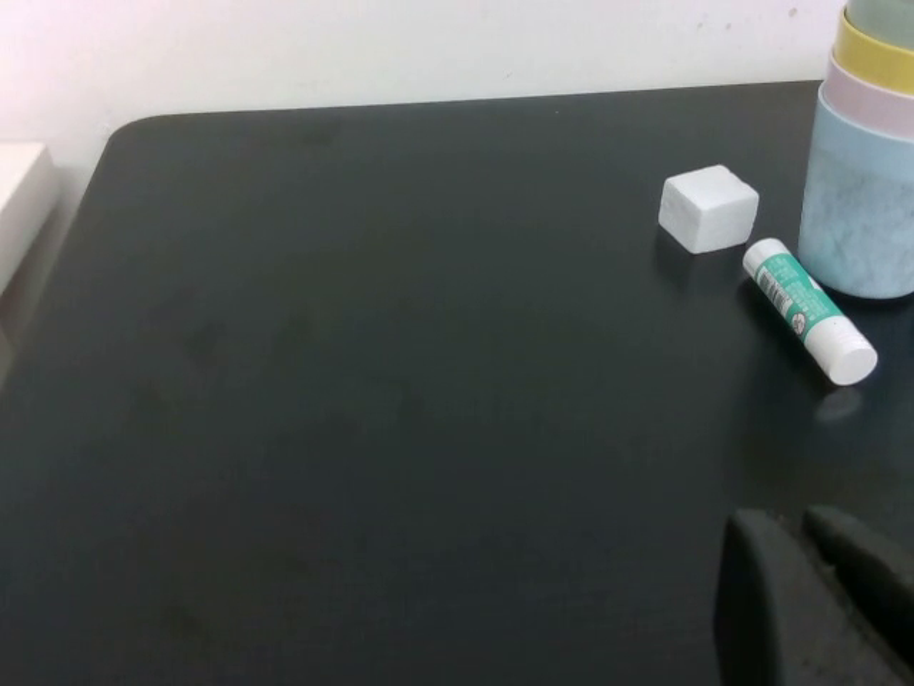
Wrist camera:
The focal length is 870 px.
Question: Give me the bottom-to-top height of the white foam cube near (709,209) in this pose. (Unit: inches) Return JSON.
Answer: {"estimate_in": 1}

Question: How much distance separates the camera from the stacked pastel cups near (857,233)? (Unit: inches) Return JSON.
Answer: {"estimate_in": 16}

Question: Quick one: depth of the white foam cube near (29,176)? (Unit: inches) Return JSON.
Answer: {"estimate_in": 21}

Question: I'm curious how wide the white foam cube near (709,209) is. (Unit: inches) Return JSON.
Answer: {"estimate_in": 2}

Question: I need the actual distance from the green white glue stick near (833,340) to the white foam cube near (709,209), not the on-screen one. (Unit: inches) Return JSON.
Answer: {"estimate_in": 4}

